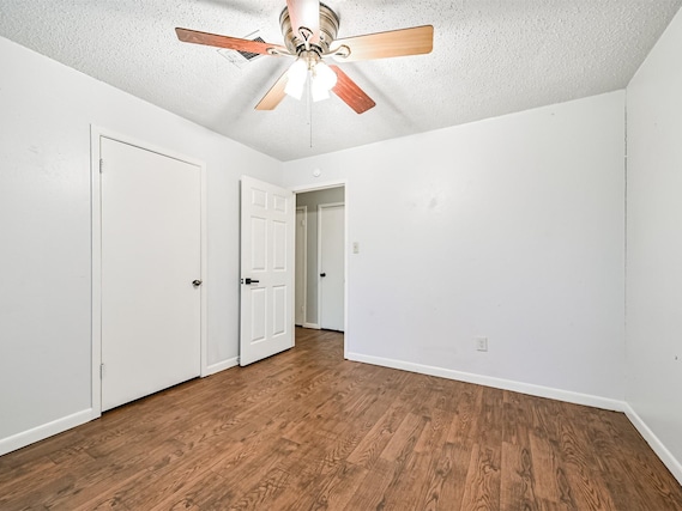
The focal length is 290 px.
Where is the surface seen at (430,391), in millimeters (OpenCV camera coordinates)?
(749, 1142, 2447)

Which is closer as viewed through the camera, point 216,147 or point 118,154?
point 118,154

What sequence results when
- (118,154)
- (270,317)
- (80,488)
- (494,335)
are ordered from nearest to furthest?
(80,488) < (118,154) < (494,335) < (270,317)

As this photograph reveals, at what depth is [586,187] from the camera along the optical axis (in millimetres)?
2249

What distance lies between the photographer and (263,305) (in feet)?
10.5

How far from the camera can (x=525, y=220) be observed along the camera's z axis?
2451mm

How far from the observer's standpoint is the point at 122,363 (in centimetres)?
213

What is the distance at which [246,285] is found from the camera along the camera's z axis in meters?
3.01

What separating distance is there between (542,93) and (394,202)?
4.64ft

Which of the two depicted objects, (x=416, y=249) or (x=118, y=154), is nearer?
(x=118, y=154)

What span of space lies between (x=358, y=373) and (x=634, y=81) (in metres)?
3.04

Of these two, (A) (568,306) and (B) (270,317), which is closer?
(A) (568,306)

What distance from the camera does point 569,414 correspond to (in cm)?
209

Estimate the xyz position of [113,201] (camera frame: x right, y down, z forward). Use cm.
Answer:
(-164, -39, 207)

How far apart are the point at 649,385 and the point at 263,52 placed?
2.88m

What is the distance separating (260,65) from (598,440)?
311 centimetres

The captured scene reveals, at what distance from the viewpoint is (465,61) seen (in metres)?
1.84

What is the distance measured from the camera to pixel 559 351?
2314mm

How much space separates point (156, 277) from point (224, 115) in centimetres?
148

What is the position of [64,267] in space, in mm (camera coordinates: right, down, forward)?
(-1780, 77, 1845)

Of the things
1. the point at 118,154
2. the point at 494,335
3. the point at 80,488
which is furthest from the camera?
the point at 494,335

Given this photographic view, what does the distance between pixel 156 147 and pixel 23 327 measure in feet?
4.90

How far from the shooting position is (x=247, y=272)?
303cm
